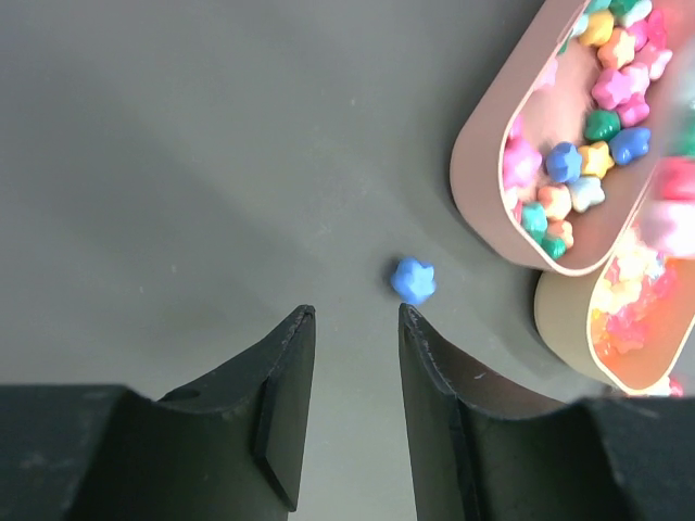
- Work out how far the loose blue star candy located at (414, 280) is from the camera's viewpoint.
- Roughly 21.1 cm.
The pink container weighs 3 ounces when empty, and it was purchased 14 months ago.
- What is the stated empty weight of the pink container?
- The pink container weighs 3 ounces when empty.
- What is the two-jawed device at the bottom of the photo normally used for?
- Gripping and picking up objects
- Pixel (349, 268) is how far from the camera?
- Roughly 20.9 cm.
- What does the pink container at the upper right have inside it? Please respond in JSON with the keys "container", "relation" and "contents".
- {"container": "pink container", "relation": "contains", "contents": "colourful star-shaped pieces"}
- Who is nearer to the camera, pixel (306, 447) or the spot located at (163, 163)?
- The spot located at (163, 163).
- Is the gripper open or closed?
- The gripper is open.
